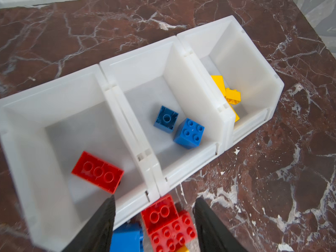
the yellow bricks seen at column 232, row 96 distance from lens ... 28.9 centimetres
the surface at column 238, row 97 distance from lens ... 29.1 centimetres
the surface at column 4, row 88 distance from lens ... 20.7 centimetres
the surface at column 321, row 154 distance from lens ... 32.6 centimetres
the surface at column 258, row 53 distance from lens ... 24.7 centimetres
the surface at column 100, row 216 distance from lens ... 7.3 centimetres
